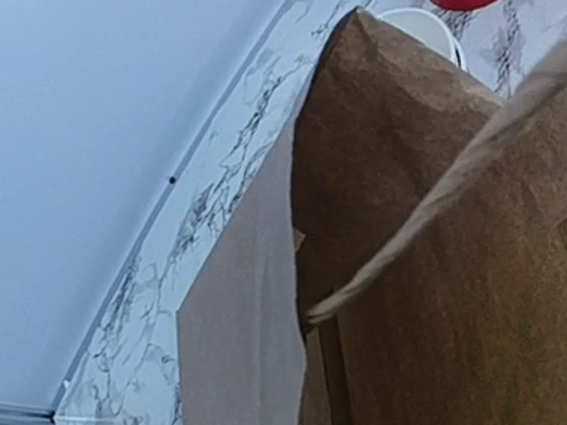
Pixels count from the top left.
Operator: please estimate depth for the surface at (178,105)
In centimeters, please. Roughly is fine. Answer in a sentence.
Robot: The surface at (178,105) has a depth from the camera of 61 cm.
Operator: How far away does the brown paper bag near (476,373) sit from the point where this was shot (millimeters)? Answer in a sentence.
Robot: The estimated depth of the brown paper bag near (476,373) from the camera is 172 mm.
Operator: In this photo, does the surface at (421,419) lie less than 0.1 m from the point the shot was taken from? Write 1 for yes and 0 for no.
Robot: 0
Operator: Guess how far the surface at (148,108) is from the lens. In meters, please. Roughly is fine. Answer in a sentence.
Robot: The range from the camera to the surface at (148,108) is 0.59 m.
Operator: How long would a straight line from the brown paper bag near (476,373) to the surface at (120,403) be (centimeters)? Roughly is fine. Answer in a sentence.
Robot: The direct distance between the brown paper bag near (476,373) and the surface at (120,403) works out to 51 cm.
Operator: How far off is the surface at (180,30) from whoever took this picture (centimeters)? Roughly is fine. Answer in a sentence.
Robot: From the viewpoint of this photo, the surface at (180,30) is 57 cm away.
